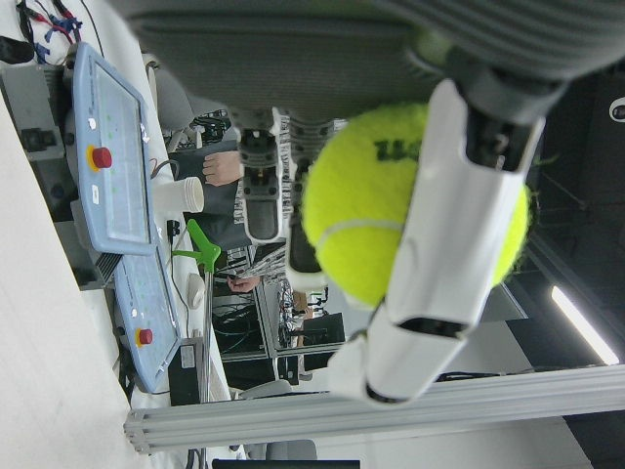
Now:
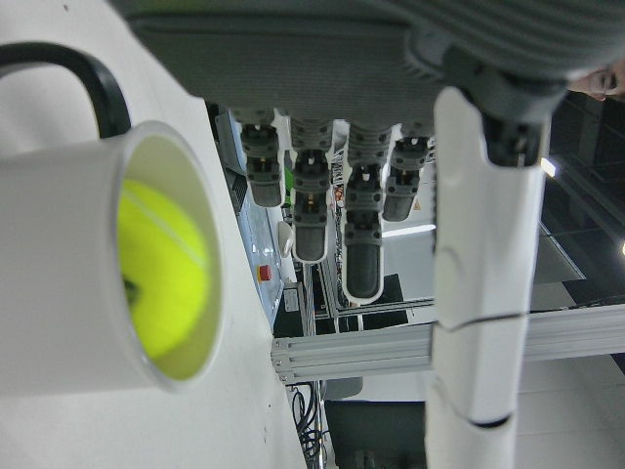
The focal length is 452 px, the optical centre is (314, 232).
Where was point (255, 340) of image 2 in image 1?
[99, 415]
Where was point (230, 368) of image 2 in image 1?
[51, 452]
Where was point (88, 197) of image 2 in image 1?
out of view
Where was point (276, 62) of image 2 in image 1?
on the gripper
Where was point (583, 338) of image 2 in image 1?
[410, 414]
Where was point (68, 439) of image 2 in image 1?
out of view
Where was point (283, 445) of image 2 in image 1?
out of view
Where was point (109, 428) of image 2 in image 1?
out of view
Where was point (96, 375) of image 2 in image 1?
out of view
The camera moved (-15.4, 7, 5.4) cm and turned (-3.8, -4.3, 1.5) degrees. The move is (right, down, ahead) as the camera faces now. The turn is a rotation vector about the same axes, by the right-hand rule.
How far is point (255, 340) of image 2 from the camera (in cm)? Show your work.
In image 1: (99, 415)
Lens distortion: small
Corrected for the turn = (99, 415) rotated by (3.8, 4.3, -1.5) degrees = (148, 381)
Parallax in x = 148 − 255 = -107 px
Pixels from centre = 148 − 314 = -166 px
Depth = (focal length × move right − pixels from centre × move ahead) / parallax = (452 × (-15.4) − (-166) × 5.4) / (-107) = (-6960.8 − (-896.4)) / (-107) = -6064.4 / (-107) = 56.7 cm
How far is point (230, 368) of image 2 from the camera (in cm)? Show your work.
In image 1: (51, 452)
Lens distortion: small
Corrected for the turn = (51, 452) rotated by (3.8, 4.3, -1.5) degrees = (106, 414)
Parallax in x = 106 − 230 = -124 px
Pixels from centre = 106 − 314 = -208 px
Depth = (focal length × move right − pixels from centre × move ahead) / parallax = (452 × (-15.4) − (-208) × 5.4) / (-124) = (-6960.8 − (-1123.2)) / (-124) = -5837.6 / (-124) = 47.1 cm
